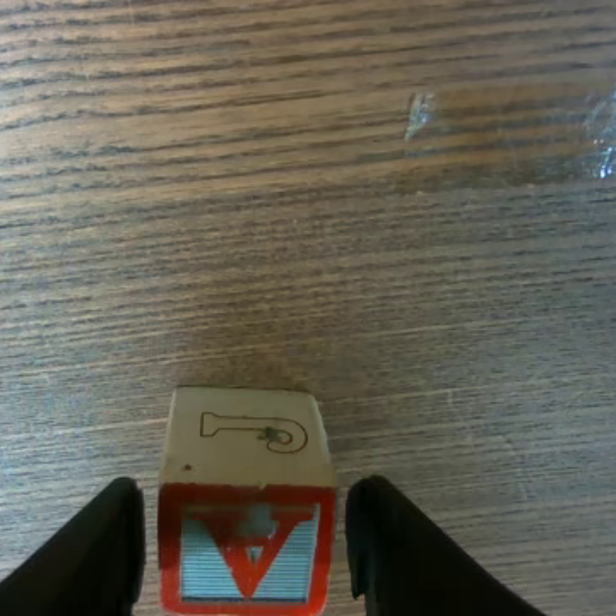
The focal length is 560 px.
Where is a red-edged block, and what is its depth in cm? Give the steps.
Pixel: (236, 572)
Endpoints: (159, 548), (330, 551)
Size in the image = sqrt((330 - 159)^2 + (551 - 548)^2) = 171 px
Actual size ≈ 2.8 cm
Depth = focal length * actual size / size in the image = 560 * 2.8 / 171 = 9.2 cm
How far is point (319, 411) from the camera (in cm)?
11.1
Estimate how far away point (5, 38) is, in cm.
9.1
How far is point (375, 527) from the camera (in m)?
0.082
